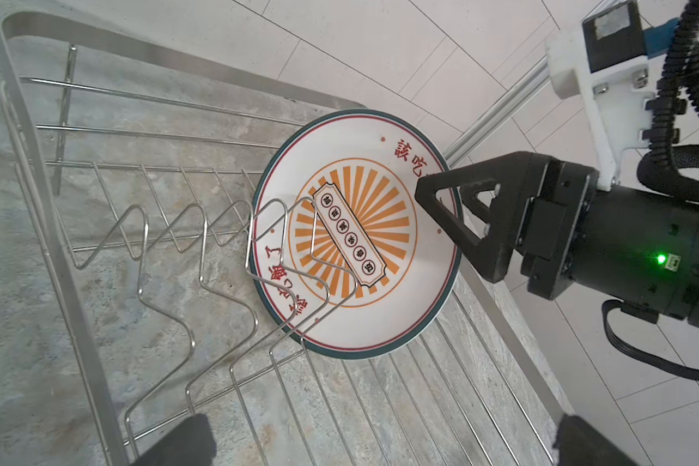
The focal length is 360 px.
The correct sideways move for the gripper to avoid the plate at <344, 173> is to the right.
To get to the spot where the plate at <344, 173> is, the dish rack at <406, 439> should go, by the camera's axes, 5.4 centimeters left, 22.2 centimeters up and 3.6 centimeters back.
